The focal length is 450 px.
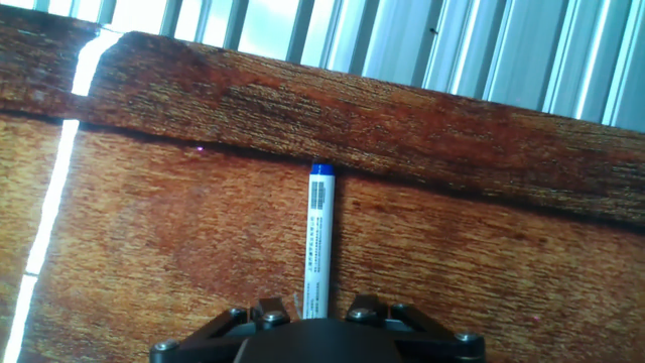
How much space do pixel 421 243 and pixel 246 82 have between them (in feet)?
0.49

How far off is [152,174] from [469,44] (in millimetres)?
213

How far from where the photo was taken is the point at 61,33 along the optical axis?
0.920ft

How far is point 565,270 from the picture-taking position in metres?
0.29

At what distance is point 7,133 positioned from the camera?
0.924 ft

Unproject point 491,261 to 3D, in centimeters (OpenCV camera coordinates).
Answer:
(10.4, 5.3, 28.6)

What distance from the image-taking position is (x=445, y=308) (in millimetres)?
287

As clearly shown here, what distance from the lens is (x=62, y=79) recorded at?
28.1 centimetres

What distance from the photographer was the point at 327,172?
10.71 inches

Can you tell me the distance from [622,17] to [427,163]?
153 mm

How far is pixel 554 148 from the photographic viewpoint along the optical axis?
285mm

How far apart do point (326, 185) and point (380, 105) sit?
2.42 inches

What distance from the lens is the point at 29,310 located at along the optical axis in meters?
0.28

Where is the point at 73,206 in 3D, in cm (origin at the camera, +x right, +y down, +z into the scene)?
(-15.6, 1.8, 28.4)

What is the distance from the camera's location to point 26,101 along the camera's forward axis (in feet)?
0.92

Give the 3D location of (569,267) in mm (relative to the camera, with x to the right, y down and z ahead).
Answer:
(153, 57, 286)

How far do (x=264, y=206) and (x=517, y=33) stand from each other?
0.19 meters

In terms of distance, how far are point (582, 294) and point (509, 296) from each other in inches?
1.79
